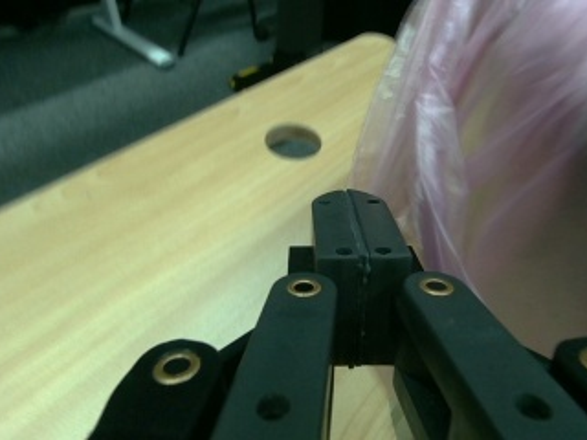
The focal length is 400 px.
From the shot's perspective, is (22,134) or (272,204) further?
(22,134)

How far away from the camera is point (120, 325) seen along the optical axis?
23.1cm

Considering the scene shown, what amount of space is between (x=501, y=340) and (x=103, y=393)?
0.679ft

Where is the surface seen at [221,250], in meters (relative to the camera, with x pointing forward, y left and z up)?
(0.270, 0.048, -0.020)

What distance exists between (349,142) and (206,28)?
5.802 ft

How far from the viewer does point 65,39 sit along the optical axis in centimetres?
168.6

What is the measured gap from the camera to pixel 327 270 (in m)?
0.086

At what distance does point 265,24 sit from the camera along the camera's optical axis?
1881 mm

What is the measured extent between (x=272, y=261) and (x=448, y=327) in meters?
0.207

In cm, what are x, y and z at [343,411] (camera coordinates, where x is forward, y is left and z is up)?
(20.6, -2.7, -10.0)

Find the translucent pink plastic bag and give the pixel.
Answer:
[547,156]

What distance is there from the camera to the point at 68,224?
0.905 feet

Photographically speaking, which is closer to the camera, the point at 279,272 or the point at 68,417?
the point at 68,417

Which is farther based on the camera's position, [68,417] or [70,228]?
[70,228]

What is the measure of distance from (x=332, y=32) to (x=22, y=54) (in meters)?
1.205

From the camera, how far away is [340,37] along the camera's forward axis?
1403 mm

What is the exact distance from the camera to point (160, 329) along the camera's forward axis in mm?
231

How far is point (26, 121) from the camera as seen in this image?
1.340 metres
